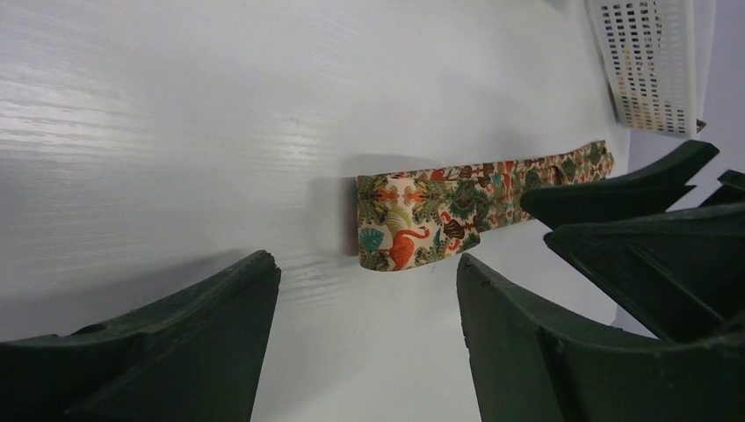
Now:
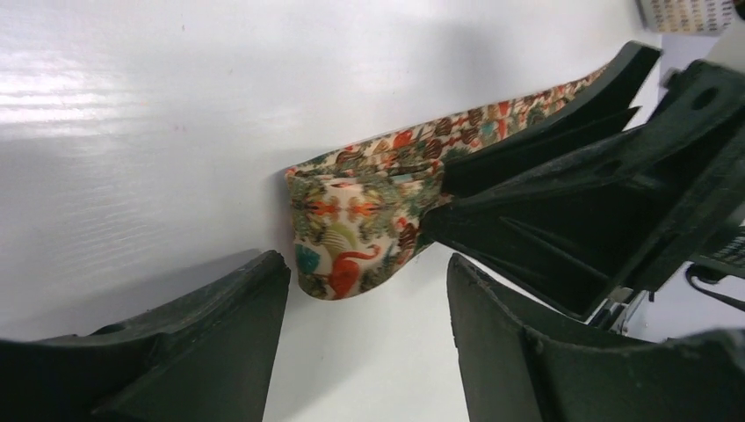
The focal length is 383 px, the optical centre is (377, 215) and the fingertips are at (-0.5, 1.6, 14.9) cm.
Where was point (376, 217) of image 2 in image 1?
[425, 204]
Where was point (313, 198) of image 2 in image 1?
[377, 188]
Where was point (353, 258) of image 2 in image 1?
[409, 236]
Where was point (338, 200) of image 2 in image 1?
[397, 189]
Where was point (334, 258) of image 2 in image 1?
[394, 235]
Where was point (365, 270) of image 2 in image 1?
[419, 247]
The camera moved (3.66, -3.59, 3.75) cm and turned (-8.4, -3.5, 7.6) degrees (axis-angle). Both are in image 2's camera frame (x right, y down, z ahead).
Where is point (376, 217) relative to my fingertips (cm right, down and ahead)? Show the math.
Match in image 1: (425, 204)
Lens distortion: small
With the camera's turn undone = (425, 204) rotated by (8.4, 3.5, -7.6) degrees = (444, 139)
Parallax in y = 139 − 217 = -78 px
Pixels from centre = 139 − 215 = -76 px
Depth = (focal length × move down − pixels from centre × move ahead) / parallax = (383 × (-3.59) − (-76) × 3.75) / (-78) = (-1374.97 − (-285)) / (-78) = -1089.97 / (-78) = 14.0 cm
Right of the camera = (x − centre x) × depth / focal length = (376 − 377) × 14.0 / 383 = 0.0 cm
Down from the camera = (y − centre y) × depth / focal length = (217 − 215) × 14.0 / 383 = 0.1 cm
From the fingertips = (right, down, depth) − fingertips = (0.0, 0.1, 14.0) − (-0.5, 1.6, 14.9) = (0.5, -1.5, -0.9) cm
If I closed now, would that point be between the fingertips? no
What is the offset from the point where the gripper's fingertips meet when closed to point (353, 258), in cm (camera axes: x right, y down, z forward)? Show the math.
Match in image 1: (409, 236)
Lens distortion: small
With the camera's turn undone = (409, 236) rotated by (8.4, 3.5, -7.6) degrees = (432, 174)
Parallax in y = 174 − 258 = -84 px
Pixels from centre = 174 − 215 = -41 px
Depth = (focal length × move down − pixels from centre × move ahead) / parallax = (383 × (-3.59) − (-41) × 3.75) / (-84) = (-1374.97 − (-153.75)) / (-84) = -1221.22 / (-84) = 14.5 cm
Right of the camera = (x − centre x) × depth / focal length = (353 − 377) × 14.5 / 383 = -0.9 cm
Down from the camera = (y − centre y) × depth / focal length = (258 − 215) × 14.5 / 383 = 1.6 cm
From the fingertips = (right, down, depth) − fingertips = (-0.9, 1.6, 14.5) − (-0.5, 1.6, 14.9) = (-0.4, 0.0, -0.4) cm
If I closed now, would that point be between the fingertips? yes
